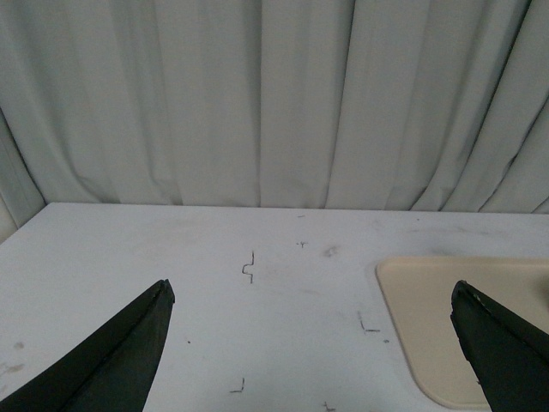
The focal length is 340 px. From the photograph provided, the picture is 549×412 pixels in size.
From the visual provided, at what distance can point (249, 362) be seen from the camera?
360mm

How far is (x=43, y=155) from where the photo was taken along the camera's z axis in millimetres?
562

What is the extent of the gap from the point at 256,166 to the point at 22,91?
0.36 metres

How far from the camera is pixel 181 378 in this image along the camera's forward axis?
0.34 m

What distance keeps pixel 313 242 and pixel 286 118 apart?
0.19 metres

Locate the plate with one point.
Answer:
(422, 319)

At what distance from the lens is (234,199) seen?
2.017ft

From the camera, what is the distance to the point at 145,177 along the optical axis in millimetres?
583

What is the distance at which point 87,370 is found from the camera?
65mm

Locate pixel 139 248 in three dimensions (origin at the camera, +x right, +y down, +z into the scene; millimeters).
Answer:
(-207, 57, 524)

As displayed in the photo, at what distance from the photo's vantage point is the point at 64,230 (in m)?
0.56

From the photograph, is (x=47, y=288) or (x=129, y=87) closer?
(x=47, y=288)

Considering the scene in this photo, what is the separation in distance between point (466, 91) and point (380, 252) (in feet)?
0.87

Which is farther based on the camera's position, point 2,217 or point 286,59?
point 2,217

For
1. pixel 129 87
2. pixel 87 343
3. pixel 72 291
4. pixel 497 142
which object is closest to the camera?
pixel 87 343

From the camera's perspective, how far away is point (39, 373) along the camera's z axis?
345mm

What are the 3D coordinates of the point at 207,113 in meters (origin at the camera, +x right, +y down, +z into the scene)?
(-0.099, -0.144, 0.505)

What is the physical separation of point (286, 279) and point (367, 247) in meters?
0.15
